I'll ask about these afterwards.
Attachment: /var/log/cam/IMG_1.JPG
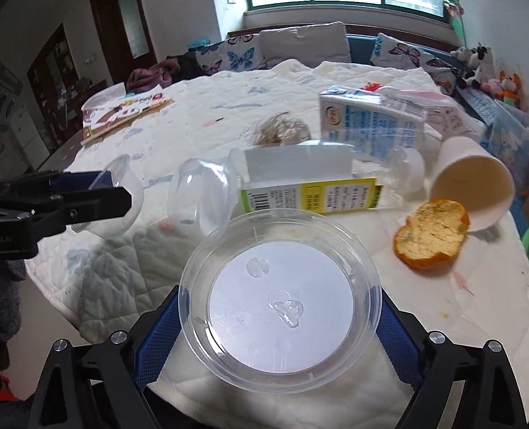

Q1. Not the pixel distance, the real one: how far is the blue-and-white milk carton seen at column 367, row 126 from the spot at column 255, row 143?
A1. 10.9 cm.

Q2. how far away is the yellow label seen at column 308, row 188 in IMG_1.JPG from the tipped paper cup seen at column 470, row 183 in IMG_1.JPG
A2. 12.9 cm.

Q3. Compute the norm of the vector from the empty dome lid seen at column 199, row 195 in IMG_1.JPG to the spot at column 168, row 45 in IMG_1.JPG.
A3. 237.9 cm.

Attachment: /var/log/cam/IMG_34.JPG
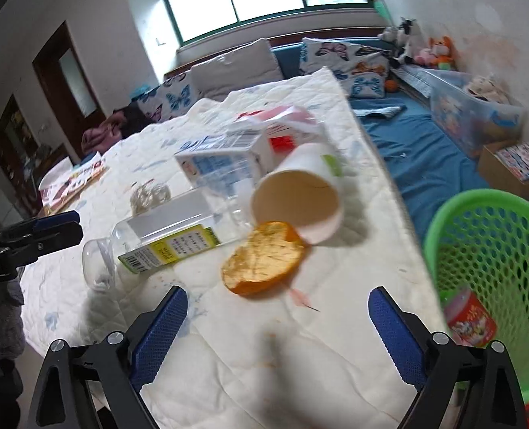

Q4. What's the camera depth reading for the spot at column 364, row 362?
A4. 11.7 cm.

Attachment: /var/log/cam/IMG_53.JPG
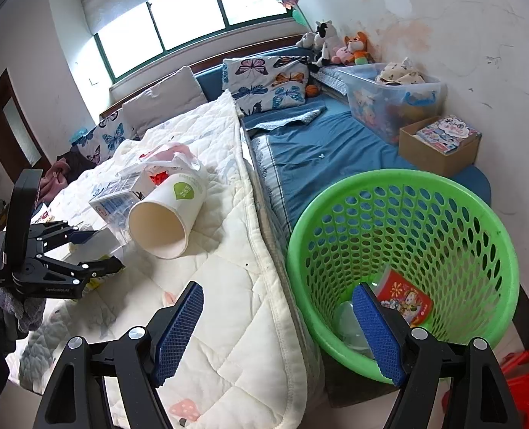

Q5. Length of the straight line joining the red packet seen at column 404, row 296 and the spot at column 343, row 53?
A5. 139.2 cm.

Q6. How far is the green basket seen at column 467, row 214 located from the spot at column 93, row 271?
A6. 46.0 cm.

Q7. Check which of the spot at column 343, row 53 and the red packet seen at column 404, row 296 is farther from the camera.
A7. The spot at column 343, row 53.

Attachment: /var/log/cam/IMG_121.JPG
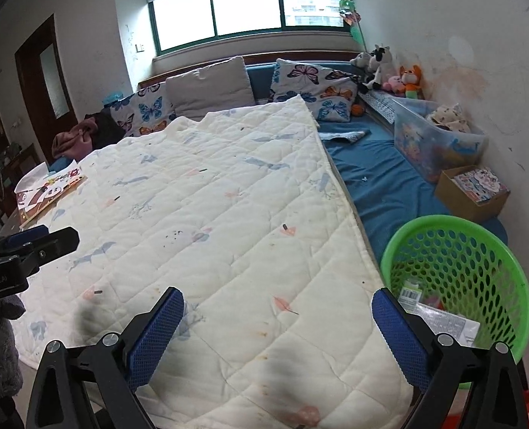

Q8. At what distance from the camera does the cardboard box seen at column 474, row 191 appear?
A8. 59.7 cm.

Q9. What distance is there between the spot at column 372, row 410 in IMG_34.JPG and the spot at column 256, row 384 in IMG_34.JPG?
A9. 7.8 cm.

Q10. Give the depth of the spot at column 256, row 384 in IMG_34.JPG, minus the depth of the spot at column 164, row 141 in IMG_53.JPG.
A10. -40.7 cm.

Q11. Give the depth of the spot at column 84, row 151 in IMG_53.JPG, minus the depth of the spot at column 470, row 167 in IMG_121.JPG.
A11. 80.1 cm.

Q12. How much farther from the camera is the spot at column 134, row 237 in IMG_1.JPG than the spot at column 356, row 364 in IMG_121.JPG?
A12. 5.1 cm.

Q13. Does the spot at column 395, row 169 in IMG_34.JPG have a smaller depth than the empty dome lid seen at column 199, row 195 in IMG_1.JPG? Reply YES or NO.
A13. NO.

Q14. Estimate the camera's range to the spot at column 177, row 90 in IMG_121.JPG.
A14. 146.1 cm.

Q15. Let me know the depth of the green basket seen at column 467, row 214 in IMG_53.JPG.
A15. 22.9 cm.

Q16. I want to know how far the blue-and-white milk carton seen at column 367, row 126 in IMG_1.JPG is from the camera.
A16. 19.9 cm.

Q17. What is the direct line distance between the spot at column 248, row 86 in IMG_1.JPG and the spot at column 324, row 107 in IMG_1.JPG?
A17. 31.3 cm.

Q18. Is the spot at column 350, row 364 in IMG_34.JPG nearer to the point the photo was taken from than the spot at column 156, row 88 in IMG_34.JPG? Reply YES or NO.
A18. YES.

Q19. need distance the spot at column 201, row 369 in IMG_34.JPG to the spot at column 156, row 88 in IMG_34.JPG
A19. 196.2 cm.

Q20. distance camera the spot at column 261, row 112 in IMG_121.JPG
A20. 59.0 cm.

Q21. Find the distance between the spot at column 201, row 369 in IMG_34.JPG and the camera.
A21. 14.0 cm.

